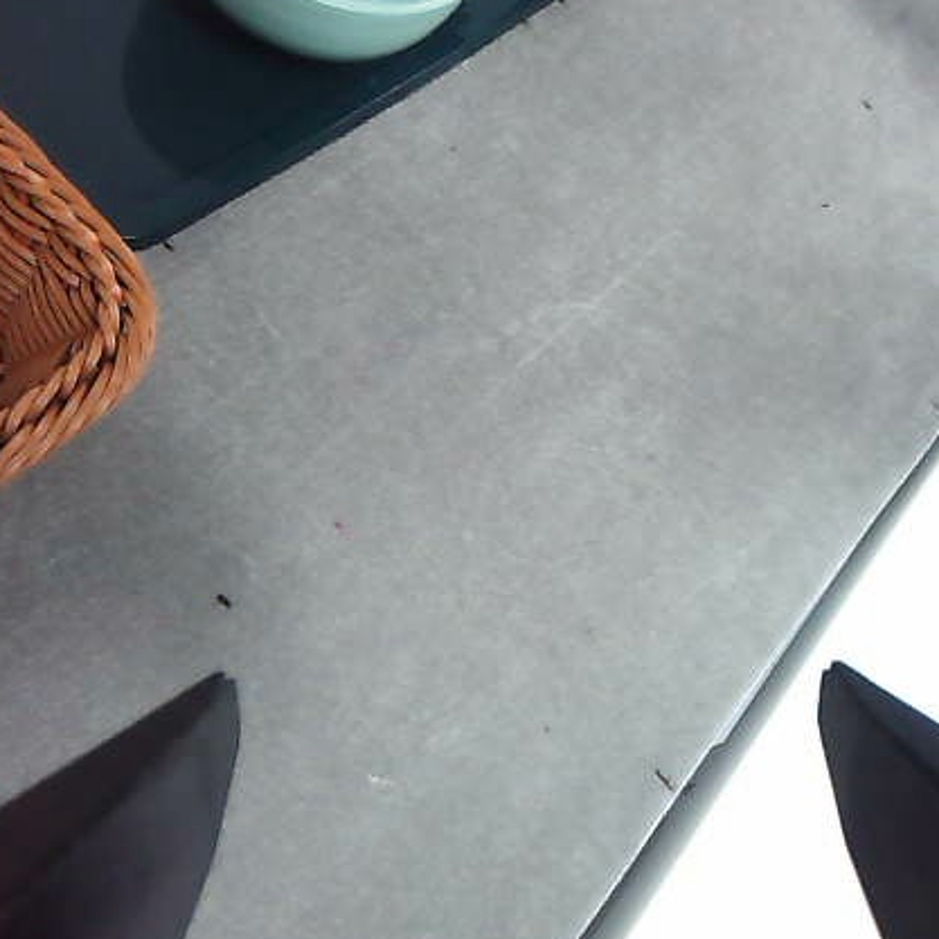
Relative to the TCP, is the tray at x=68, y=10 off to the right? no
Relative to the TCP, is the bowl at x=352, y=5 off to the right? no
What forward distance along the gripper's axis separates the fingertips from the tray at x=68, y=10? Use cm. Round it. 28
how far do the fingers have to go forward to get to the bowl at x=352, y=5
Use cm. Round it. 26
